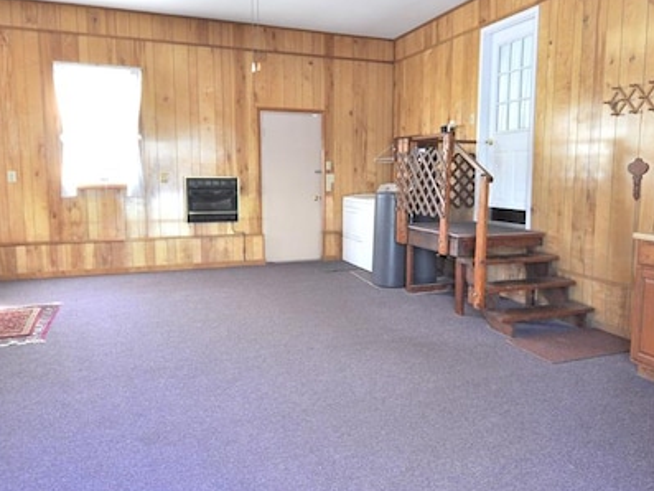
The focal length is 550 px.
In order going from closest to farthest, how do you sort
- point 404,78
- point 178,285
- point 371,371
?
point 371,371, point 178,285, point 404,78

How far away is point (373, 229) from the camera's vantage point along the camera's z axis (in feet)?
20.1

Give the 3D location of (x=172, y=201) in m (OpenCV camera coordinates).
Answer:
(-1.85, -0.53, 6.74)

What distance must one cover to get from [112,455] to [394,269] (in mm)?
3630

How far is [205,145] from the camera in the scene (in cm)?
679

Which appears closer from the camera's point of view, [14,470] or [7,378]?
[14,470]

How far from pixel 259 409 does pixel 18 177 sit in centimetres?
476

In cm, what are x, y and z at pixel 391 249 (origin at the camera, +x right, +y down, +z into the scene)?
(68, 4, 563)

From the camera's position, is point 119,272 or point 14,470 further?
point 119,272

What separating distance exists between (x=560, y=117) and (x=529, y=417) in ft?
9.10

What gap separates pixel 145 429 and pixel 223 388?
21.8 inches

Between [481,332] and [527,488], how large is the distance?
6.88ft

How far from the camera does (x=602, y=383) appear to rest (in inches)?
124

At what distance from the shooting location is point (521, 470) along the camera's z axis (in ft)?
7.37

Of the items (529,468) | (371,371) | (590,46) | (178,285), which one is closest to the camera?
(529,468)

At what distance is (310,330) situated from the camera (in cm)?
427

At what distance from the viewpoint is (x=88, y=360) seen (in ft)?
12.2

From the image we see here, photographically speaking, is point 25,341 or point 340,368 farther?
point 25,341

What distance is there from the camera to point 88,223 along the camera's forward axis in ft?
21.3

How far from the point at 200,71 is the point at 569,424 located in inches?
224

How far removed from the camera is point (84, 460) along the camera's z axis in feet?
8.03

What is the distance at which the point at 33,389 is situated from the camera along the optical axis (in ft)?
10.7

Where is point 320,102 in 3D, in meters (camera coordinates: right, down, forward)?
(-0.07, -1.88, 7.19)
